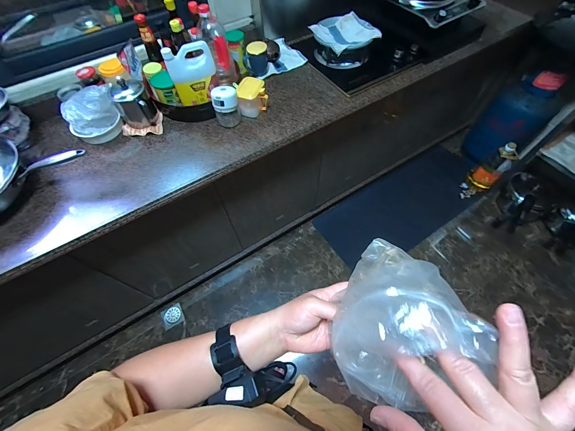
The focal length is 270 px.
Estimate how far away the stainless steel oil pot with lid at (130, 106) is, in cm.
90.4
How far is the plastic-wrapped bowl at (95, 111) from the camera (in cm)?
90.3
